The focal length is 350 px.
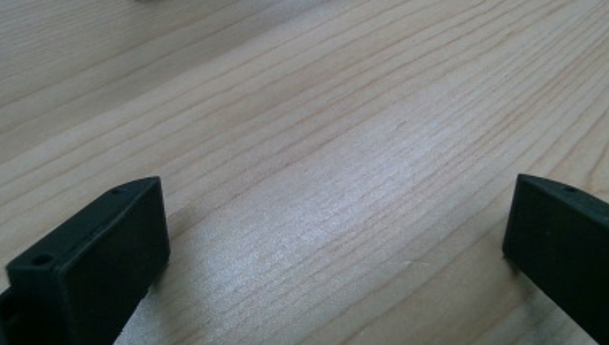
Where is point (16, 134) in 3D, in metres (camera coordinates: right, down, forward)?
(-0.101, -0.013, 0.120)

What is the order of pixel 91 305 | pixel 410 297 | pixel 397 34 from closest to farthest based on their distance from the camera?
pixel 91 305
pixel 410 297
pixel 397 34

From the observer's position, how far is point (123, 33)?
0.456ft

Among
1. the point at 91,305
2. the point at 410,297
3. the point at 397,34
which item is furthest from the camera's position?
the point at 397,34

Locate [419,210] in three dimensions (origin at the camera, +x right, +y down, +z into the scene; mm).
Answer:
(37, 12, 112)

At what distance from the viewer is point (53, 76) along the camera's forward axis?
130 millimetres

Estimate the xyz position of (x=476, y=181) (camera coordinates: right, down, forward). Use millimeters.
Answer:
(56, 3, 116)

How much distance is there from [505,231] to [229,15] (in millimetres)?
131

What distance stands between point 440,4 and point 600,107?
0.074 metres

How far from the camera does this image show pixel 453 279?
0.104 m

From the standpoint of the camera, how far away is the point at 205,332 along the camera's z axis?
9.6 centimetres

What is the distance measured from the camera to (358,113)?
0.412 feet

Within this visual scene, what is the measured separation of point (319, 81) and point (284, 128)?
2.5 centimetres

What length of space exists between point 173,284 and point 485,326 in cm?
8.9

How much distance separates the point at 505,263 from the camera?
0.347 feet

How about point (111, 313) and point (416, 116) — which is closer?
point (111, 313)

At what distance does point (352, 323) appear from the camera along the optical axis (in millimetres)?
99

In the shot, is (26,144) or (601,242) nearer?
(601,242)

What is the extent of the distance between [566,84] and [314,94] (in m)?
0.097

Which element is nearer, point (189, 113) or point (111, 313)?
point (111, 313)

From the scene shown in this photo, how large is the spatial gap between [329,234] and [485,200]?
0.170 ft

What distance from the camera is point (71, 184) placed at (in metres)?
0.112

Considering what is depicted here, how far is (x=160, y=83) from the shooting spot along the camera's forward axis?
0.128 m
